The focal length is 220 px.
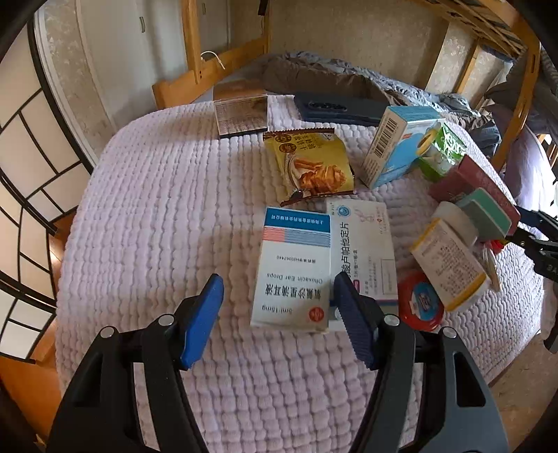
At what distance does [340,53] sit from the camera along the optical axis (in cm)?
159.6

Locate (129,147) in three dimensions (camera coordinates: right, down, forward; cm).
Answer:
(-18.3, -9.9, 20.7)

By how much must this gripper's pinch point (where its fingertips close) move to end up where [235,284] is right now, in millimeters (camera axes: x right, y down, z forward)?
(-27, 3, 6)

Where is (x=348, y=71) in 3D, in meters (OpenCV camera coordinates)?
(0.552, -1.202, 1.264)

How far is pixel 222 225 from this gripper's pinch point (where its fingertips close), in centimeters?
6.1

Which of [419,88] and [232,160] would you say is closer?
[232,160]

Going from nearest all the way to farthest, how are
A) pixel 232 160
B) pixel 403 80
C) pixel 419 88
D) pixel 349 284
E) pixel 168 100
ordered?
pixel 349 284, pixel 232 160, pixel 168 100, pixel 419 88, pixel 403 80

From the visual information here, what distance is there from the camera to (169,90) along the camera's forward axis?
768 millimetres

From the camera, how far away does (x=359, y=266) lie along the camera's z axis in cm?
12.7

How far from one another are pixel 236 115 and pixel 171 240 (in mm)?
134

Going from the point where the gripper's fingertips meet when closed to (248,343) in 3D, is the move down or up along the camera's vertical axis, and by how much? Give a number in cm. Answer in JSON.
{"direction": "down", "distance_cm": 3.6}

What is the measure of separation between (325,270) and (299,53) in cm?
204.6

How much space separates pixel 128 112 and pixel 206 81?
0.558 meters

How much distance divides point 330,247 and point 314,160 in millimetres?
69

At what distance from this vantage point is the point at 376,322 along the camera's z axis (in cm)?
7.0

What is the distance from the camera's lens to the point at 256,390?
0.336 ft

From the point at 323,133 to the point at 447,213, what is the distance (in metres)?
0.128

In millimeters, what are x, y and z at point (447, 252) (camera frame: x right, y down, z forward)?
(116, 17, 111)

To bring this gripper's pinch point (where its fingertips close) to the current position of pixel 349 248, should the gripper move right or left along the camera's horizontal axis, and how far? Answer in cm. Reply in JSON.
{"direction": "right", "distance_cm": 4.8}

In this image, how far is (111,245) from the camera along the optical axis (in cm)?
14.3

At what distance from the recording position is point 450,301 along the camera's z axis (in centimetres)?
9.7

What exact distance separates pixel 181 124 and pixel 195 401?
28.1 centimetres

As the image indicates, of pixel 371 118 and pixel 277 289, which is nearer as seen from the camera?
pixel 277 289

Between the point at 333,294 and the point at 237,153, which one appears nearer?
the point at 333,294

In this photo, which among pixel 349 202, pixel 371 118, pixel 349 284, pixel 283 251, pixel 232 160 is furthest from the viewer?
pixel 371 118

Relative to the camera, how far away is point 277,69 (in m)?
1.010

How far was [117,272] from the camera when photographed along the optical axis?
0.433ft
